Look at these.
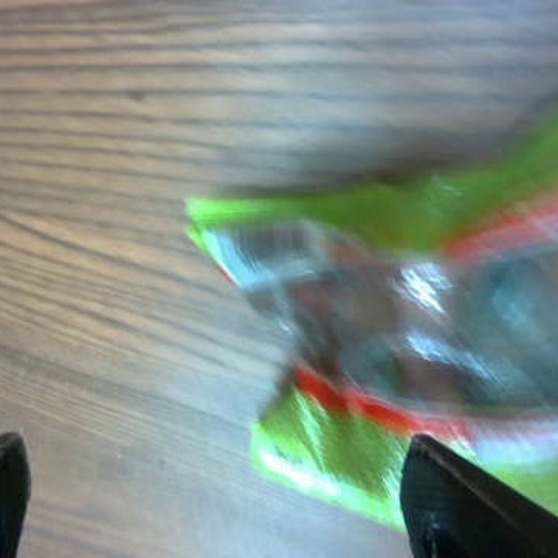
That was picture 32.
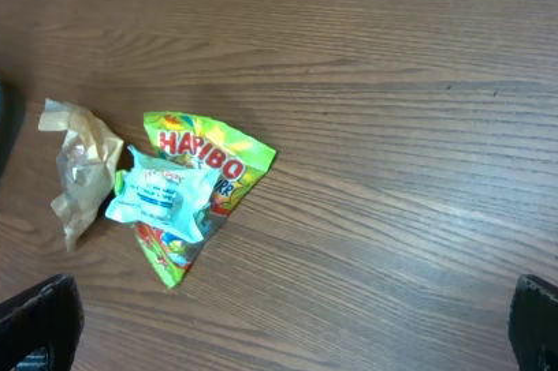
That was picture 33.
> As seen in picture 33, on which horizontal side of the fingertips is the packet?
Left.
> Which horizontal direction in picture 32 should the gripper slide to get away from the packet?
Left.
